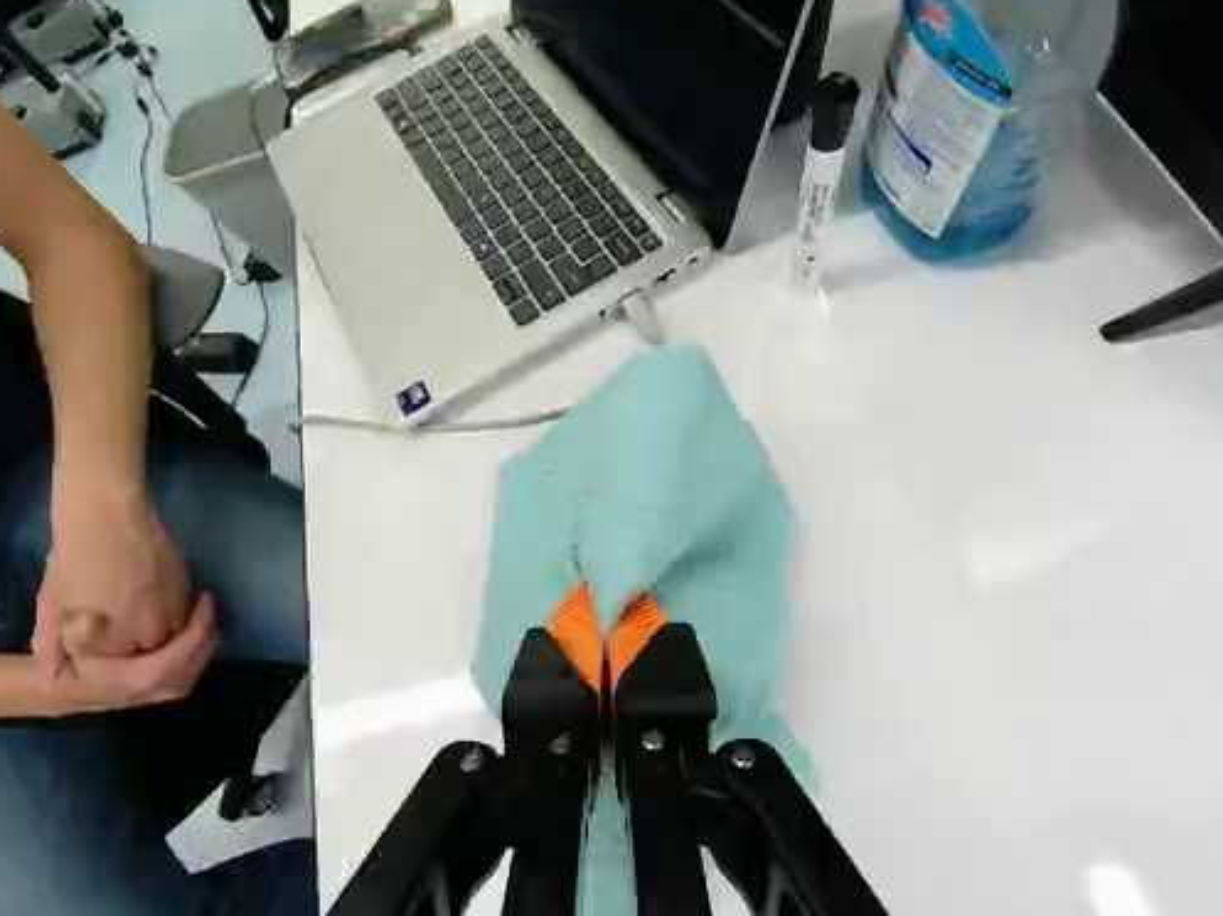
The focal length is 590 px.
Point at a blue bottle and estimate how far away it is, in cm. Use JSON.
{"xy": [1002, 45], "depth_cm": 23.2}
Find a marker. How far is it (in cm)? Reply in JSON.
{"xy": [837, 89], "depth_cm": 23.4}
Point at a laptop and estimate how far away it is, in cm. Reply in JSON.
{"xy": [554, 163], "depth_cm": 39.2}
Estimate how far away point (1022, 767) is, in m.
0.239
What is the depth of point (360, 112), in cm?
44.8
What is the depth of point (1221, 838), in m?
0.219
